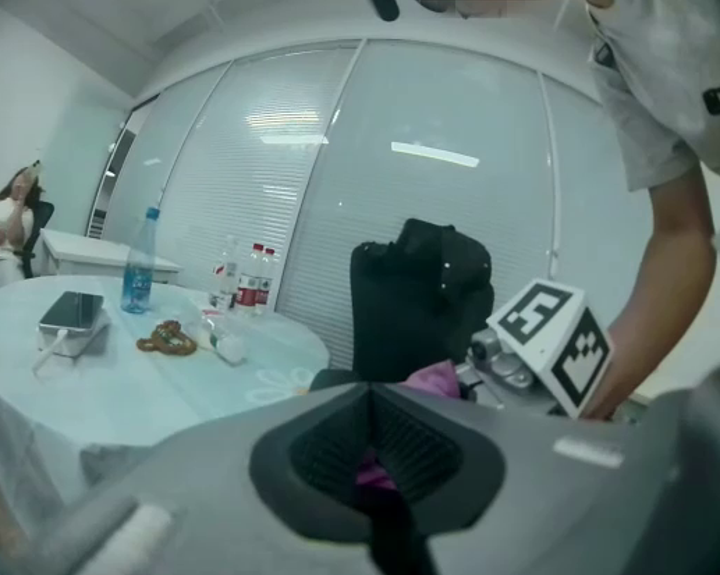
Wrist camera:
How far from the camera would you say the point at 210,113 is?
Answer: About 1015 mm from the camera.
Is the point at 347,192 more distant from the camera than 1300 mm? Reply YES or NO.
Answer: NO
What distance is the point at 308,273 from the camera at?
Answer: Maybe 868 mm.
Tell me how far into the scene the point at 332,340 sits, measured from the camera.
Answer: Depth: 848 mm.
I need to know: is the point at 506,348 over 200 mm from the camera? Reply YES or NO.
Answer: NO
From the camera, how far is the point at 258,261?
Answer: The depth is 629 mm.
